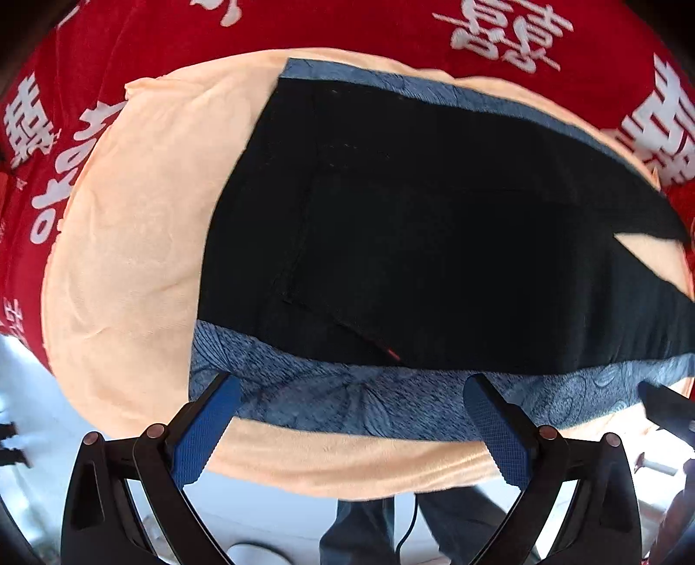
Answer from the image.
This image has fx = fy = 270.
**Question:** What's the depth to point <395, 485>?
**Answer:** Estimated at 181 mm.

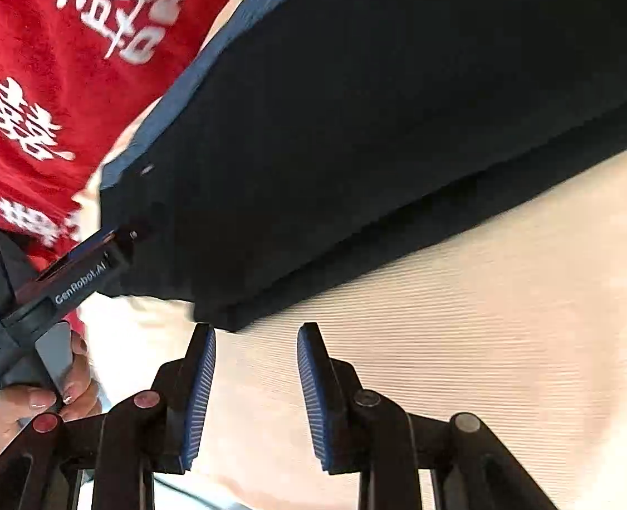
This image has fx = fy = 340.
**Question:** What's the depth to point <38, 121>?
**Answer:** Estimated at 333 mm.

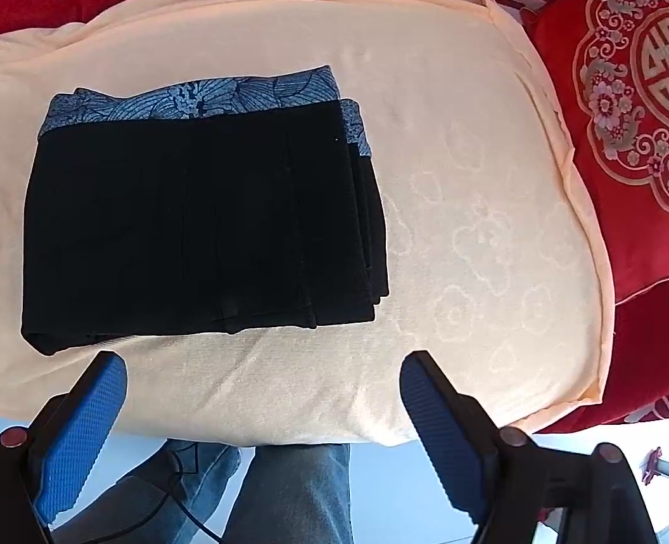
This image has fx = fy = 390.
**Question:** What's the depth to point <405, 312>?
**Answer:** Estimated at 337 mm.

